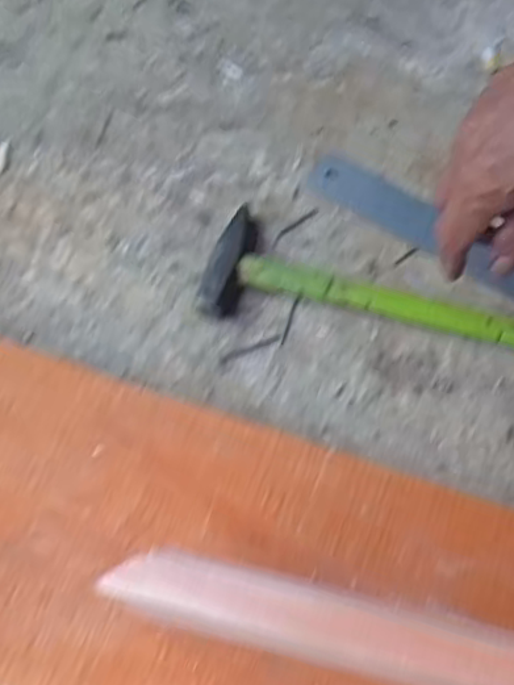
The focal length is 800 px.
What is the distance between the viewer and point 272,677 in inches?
17.52

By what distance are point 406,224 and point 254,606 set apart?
1.096 ft

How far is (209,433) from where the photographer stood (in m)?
0.508

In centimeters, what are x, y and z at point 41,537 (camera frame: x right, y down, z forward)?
(-12.6, 11.6, 49.1)

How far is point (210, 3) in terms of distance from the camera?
2.299 ft

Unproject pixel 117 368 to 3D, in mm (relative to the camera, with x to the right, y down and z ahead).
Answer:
(-94, 19, 569)

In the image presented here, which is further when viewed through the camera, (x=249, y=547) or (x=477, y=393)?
(x=477, y=393)

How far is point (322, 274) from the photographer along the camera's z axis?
562 mm

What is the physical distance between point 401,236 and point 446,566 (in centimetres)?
24.8

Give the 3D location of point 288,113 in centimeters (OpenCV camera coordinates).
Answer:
(2.7, -18.0, 64.4)

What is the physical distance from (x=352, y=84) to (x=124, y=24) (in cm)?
19.9

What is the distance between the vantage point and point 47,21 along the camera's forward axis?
704 mm

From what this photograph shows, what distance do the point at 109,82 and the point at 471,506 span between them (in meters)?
0.441

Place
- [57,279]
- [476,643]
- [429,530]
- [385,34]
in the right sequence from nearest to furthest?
[476,643] → [429,530] → [57,279] → [385,34]

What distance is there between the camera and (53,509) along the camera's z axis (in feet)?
1.633

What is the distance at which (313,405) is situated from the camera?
0.537 metres

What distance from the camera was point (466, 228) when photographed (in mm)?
424

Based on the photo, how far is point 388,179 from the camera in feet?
2.020

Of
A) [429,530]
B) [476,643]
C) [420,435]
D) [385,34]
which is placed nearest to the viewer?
[476,643]

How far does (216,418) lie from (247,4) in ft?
1.238

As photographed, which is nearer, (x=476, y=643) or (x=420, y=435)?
(x=476, y=643)

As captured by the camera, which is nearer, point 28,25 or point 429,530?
point 429,530

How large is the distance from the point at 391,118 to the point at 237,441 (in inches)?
11.87
